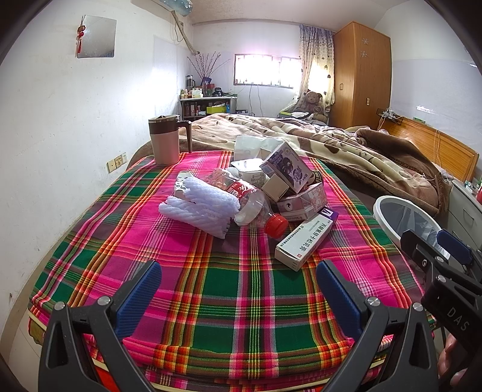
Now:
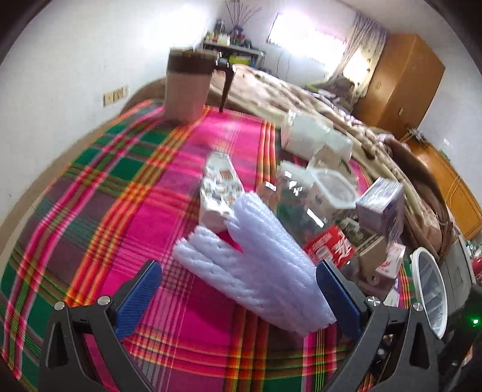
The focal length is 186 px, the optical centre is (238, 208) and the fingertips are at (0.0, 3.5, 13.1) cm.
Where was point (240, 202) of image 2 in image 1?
[187, 181]
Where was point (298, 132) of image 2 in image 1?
[240, 148]
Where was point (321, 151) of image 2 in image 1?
[259, 154]
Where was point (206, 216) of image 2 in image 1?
[175, 194]
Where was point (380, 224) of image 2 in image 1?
[271, 168]
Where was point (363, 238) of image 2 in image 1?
[266, 181]
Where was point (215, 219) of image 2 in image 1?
[179, 193]
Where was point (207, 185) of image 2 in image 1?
[177, 184]
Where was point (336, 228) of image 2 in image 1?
[240, 180]
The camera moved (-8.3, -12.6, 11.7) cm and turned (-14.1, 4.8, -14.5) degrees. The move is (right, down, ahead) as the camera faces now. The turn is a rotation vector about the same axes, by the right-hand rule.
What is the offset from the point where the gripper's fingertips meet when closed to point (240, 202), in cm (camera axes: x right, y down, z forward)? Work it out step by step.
Match in image 1: (187, 181)
Lens distortion: small
Without the rotation = (187, 181) rotated by (14.1, -4.8, 14.5) degrees = (181, 115)
Parallax in y = 115 − 202 = -87 px
Pixels from centre = 115 − 208 = -93 px
Depth = (focal length × move down − pixels from centre × move ahead) / parallax = (186 × (-12.6) − (-93) × 11.7) / (-87) = (-2343.6 − (-1088.1)) / (-87) = -1255.5 / (-87) = 14.4 cm
Right of the camera = (x − centre x) × depth / focal length = (240 − 238) × 14.4 / 186 = 0.2 cm
Down from the camera = (y − centre y) × depth / focal length = (202 − 208) × 14.4 / 186 = -0.5 cm
From the fingertips = (right, down, depth) − fingertips = (0.2, -0.5, 14.4) − (0.0, 3.5, 13.1) = (0.2, -4.0, 1.3) cm
Between the fingers? no
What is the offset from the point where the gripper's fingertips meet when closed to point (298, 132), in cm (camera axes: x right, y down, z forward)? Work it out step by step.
Match in image 1: (240, 148)
Lens distortion: too large to triangulate
Estimated depth ≈ 28.5 cm
Right of the camera ≈ 10.1 cm
Down from the camera ≈ -12.7 cm
From the fingertips = (right, down, depth) − fingertips = (10.1, -12.7, 28.5) − (0.0, 3.5, 13.1) = (10.1, -16.2, 15.4) cm
Between the fingers? no
